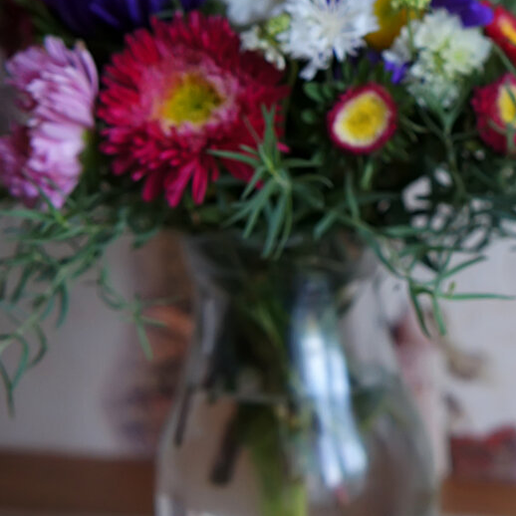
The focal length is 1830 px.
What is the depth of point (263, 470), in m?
0.85
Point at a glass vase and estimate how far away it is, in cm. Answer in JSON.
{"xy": [293, 443], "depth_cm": 85.2}
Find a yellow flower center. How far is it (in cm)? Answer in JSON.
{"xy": [387, 8], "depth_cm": 76.6}
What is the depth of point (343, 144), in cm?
76.3
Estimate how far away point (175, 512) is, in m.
0.88
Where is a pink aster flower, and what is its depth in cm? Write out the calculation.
Pixel: (185, 106)
Edges: (121, 175), (240, 46)
Size in pixels = √((240 − 121)² + (175 − 46)²) = 176 px
Physical size ≈ 7.4 cm
Depth = focal length × physical size ÷ size in pixels = 1830 × 7.4 ÷ 176 = 76.9 cm
